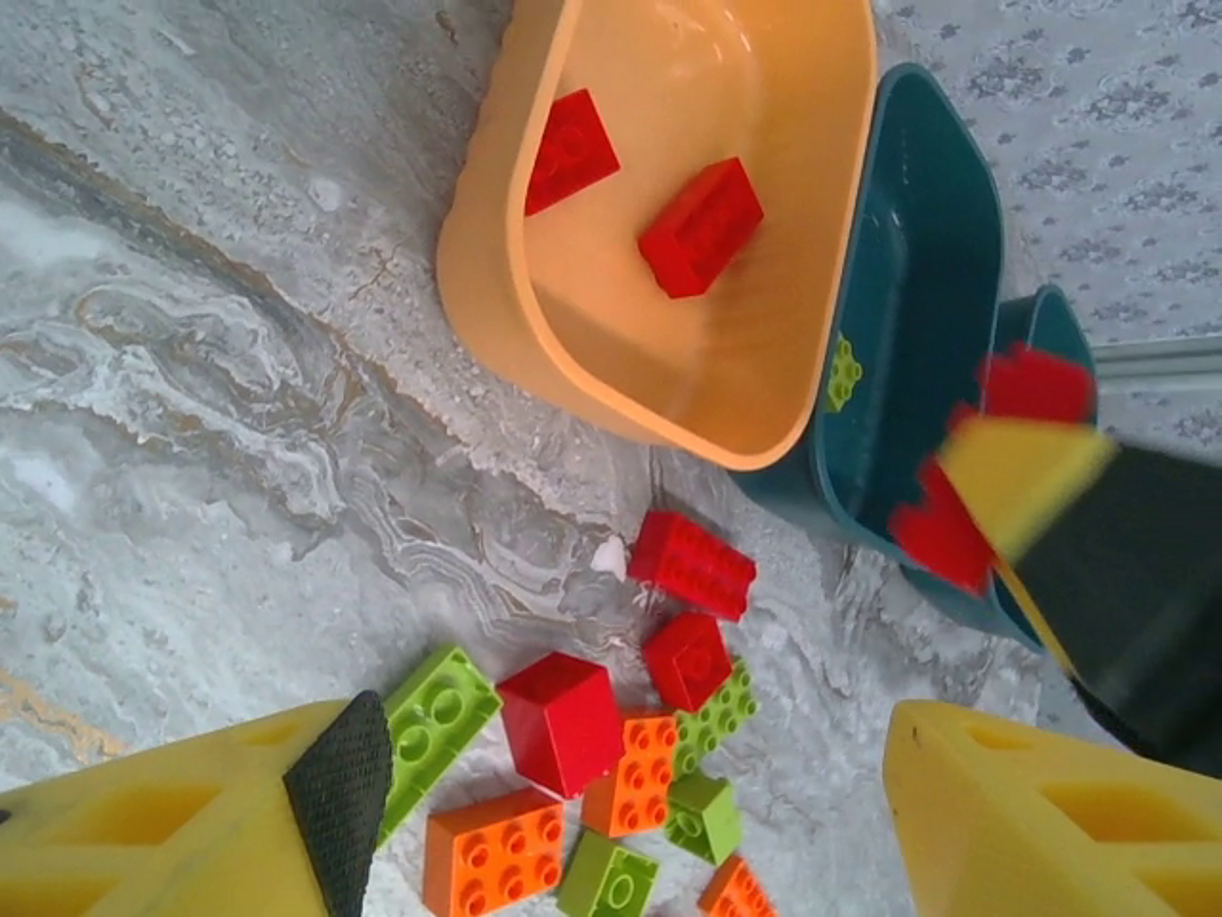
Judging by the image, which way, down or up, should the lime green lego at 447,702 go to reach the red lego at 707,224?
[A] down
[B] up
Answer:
B
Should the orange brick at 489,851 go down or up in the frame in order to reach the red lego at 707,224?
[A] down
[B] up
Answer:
B
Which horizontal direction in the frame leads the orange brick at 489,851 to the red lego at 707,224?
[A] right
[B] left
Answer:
A
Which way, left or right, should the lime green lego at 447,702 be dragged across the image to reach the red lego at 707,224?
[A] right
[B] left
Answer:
A
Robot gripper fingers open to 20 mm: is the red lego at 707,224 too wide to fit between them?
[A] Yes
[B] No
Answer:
A
